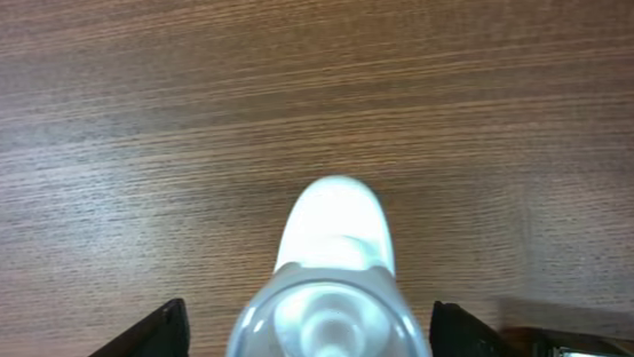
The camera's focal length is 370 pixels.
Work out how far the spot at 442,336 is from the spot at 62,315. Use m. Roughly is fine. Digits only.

0.21

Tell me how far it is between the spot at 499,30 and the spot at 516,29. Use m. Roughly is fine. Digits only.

0.01

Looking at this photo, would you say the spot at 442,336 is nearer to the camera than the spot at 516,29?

Yes

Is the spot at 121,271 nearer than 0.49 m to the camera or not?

Yes

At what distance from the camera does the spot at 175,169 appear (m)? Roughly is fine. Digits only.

0.20

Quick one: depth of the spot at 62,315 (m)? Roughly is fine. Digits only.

0.20

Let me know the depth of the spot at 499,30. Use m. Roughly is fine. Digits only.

0.19

